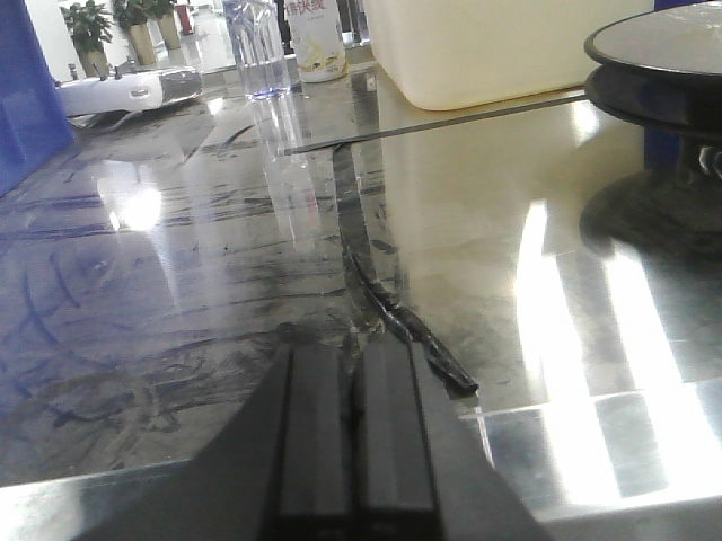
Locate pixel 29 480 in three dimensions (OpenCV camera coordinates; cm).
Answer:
(-11.4, 8.4, 20.1)

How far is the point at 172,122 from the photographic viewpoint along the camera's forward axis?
650 mm

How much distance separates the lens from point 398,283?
0.904ft

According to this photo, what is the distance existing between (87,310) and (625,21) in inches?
14.83

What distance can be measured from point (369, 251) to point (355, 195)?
0.08 meters

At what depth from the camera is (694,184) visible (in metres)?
0.31

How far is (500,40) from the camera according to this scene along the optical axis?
47.5cm

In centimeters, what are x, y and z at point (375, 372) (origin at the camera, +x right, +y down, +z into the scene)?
(0.5, 2.2, 9.6)

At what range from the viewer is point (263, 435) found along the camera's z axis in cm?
8.3

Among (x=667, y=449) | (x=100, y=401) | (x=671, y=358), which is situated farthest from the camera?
(x=100, y=401)

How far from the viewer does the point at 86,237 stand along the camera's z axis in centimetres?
39.0

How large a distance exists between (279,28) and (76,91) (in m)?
0.25

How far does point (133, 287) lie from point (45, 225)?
0.15m

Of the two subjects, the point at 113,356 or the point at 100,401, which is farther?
the point at 113,356

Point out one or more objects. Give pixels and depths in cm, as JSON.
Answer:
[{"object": "disk", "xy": [666, 45], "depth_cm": 34.8}]

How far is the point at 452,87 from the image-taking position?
0.50 m

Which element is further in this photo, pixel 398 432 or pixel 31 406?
pixel 31 406

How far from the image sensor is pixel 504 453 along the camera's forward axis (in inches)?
6.77
